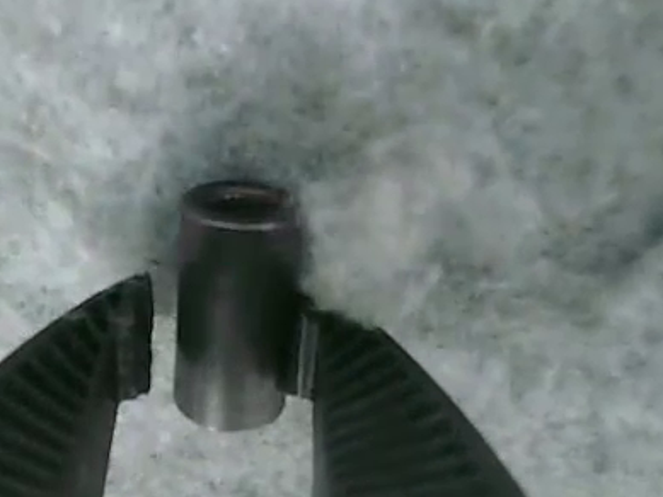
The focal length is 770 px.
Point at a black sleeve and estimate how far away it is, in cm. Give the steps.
Pixel: (234, 303)
Opposite edges: (244, 430), (247, 181)
Apparent size = √((247 − 244)² + (430 − 181)²) = 249 px
Real size ≈ 3.8 cm
Distance = focal length × real size ÷ apparent size = 770 × 3.8 ÷ 249 = 11.8 cm
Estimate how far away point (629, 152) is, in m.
0.119
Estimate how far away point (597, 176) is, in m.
0.120
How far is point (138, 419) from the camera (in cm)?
13.7
